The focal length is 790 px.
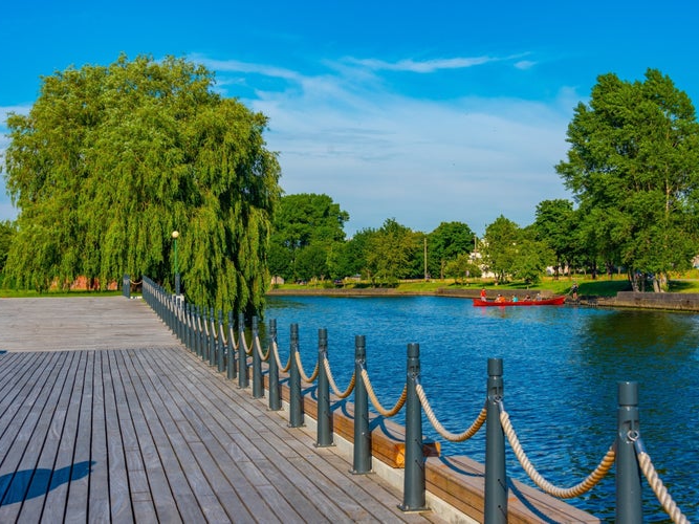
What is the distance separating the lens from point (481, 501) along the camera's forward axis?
5316 mm

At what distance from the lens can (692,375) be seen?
82.3ft

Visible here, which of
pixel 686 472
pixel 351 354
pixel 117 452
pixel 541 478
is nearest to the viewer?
pixel 541 478

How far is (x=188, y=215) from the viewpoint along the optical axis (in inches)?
1386

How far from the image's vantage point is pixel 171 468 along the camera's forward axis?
7788 mm

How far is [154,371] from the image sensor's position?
1653 centimetres

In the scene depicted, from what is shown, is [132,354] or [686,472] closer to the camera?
[686,472]

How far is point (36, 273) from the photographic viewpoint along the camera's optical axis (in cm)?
4112

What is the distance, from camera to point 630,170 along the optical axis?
58.1 metres

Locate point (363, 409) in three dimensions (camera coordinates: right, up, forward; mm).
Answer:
(127, -1371, 7370)

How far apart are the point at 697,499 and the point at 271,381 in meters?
6.72

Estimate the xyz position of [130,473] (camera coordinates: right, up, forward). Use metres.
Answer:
(-2.10, -2.03, 7.62)

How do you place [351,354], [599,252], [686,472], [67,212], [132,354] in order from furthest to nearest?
[599,252], [67,212], [351,354], [132,354], [686,472]

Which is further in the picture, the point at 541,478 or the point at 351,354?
the point at 351,354

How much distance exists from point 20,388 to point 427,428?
7.75 metres

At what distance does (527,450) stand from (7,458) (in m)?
9.88

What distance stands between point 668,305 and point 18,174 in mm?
43253

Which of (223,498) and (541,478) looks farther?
(223,498)

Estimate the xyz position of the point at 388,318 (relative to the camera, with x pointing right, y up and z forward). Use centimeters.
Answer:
(287, -415, 5846)

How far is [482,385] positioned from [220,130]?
60.5 feet

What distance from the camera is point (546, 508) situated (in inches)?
196

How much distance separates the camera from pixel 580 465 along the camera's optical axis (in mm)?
13786

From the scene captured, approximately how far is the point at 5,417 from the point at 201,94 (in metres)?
30.0
